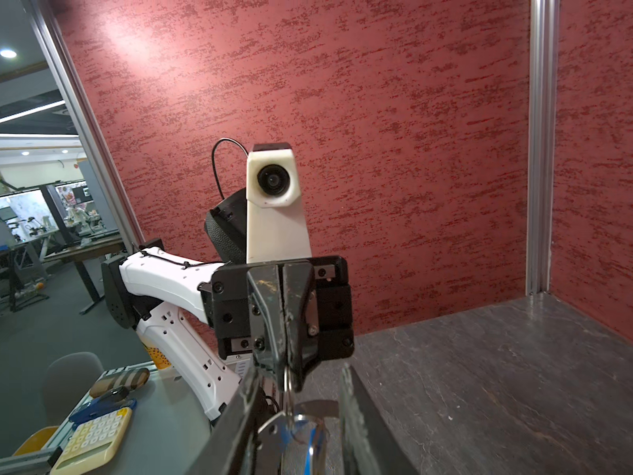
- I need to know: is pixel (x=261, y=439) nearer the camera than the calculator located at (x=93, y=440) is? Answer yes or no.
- yes
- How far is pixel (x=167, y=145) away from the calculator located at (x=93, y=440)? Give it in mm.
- 642 millimeters
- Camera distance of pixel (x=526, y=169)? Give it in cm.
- 70.3 centimeters
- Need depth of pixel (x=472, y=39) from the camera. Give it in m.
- 0.601 meters
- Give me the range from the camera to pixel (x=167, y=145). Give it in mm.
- 605 millimeters
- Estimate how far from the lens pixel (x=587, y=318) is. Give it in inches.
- 25.6 inches
